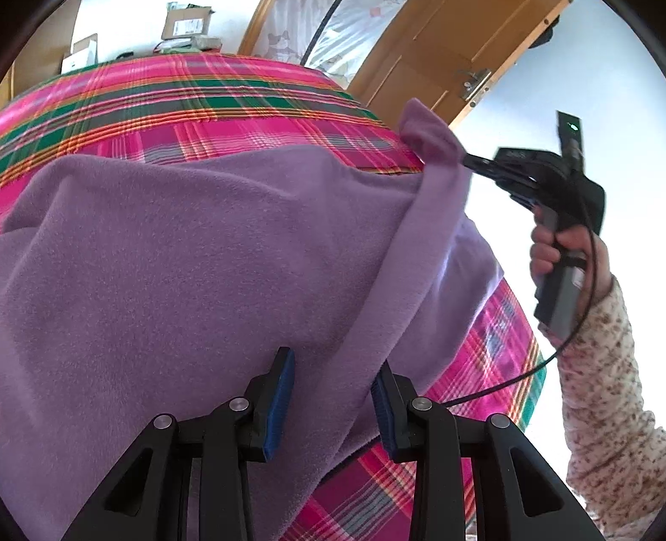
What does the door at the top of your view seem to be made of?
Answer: Wood
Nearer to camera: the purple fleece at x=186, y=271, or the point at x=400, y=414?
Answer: the point at x=400, y=414
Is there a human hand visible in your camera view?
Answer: Yes, on the right.
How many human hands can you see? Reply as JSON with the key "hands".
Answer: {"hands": 1}
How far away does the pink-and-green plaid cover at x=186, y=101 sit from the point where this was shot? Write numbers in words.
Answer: nine inches
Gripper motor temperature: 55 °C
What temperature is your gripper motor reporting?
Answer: 55 °C
